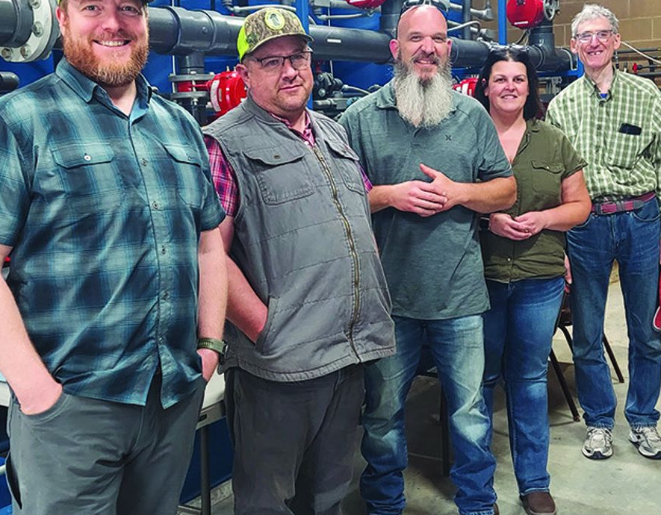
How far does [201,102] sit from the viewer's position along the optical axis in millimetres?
3409

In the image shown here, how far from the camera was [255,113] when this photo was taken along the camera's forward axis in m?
1.95

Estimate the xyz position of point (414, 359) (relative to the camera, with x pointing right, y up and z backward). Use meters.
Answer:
(0.22, -0.27, -2.41)

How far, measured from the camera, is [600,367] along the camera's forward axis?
320 centimetres

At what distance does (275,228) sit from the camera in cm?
187

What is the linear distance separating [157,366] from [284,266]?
46cm

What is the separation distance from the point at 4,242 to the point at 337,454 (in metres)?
0.94

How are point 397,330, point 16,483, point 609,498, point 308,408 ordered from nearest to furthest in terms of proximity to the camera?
point 16,483, point 308,408, point 397,330, point 609,498

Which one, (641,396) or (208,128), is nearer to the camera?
(208,128)

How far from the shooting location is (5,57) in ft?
8.70

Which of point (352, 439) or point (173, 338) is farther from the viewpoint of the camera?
point (352, 439)

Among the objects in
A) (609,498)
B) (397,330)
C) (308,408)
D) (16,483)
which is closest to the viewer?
(16,483)

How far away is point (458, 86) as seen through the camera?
166 inches

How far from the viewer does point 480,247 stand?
249 centimetres

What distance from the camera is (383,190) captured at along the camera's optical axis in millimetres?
2275

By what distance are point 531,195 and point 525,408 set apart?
2.01 feet

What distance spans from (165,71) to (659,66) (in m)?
4.39

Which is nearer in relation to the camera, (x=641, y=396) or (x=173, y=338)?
(x=173, y=338)

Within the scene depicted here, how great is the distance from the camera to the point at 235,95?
10.1 ft

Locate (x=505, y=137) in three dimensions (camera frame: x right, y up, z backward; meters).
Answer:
(0.51, 0.35, -2.65)

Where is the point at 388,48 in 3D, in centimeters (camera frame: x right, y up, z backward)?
(28, 102, -443)

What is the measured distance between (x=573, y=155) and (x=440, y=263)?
64 cm

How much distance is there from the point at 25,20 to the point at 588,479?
225 centimetres
